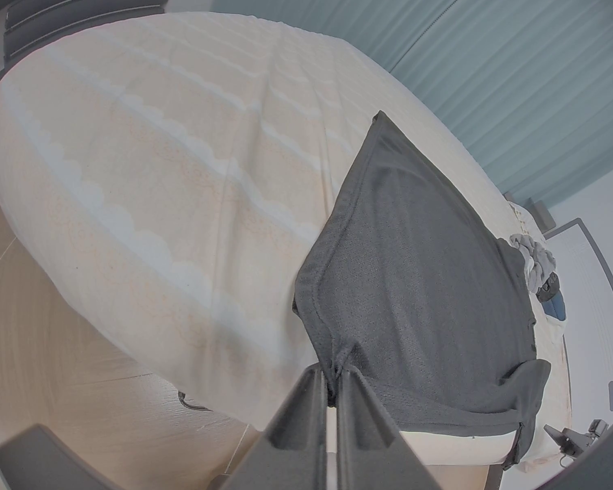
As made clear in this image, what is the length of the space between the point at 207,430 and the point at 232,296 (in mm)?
472

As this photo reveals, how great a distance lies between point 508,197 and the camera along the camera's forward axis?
1247 millimetres

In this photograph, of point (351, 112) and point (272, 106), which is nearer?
point (272, 106)

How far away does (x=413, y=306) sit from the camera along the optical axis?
0.525 feet

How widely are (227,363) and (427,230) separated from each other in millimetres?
240

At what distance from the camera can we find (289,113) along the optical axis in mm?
215

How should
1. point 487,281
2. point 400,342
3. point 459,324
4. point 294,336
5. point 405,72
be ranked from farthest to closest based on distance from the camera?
point 405,72 → point 487,281 → point 459,324 → point 400,342 → point 294,336

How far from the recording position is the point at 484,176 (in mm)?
825

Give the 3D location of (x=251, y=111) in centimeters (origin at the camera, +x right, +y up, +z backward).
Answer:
(-5.5, 12.8, -18.4)

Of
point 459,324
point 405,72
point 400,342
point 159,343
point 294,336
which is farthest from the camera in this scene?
point 405,72

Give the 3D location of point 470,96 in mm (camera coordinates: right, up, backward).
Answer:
(1061, 1029, -991)

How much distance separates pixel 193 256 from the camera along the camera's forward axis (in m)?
0.109

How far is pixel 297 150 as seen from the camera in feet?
0.626

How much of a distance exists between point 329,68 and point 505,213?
958 mm

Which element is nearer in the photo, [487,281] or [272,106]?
[272,106]

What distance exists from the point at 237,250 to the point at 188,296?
0.037 m

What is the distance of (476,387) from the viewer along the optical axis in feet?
0.498

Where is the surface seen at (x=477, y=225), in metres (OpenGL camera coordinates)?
(0.330, 0.044, -0.333)

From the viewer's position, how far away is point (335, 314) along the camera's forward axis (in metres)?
0.127

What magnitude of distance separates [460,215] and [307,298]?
13.07 inches

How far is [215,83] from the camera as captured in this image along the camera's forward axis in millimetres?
185

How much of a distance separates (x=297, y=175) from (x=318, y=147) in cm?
5.8

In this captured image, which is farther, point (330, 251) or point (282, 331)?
point (330, 251)
